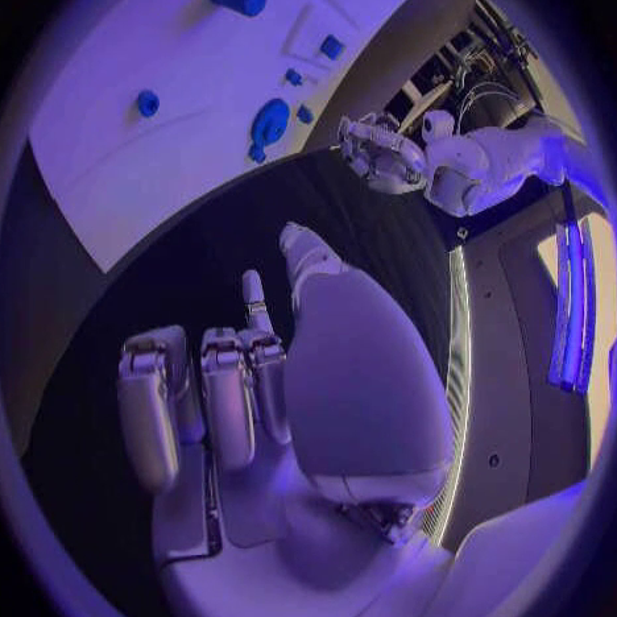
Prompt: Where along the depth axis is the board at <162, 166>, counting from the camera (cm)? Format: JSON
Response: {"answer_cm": 11.4}

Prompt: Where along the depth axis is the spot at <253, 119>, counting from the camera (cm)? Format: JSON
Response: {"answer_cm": 16.7}

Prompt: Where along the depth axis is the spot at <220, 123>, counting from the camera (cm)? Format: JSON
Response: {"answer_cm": 13.5}

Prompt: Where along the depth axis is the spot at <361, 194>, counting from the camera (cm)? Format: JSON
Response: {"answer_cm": 112.9}

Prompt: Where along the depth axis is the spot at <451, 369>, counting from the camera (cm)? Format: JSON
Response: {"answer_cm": 132.6}

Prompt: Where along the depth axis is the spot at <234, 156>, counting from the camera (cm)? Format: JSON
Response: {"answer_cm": 19.5}

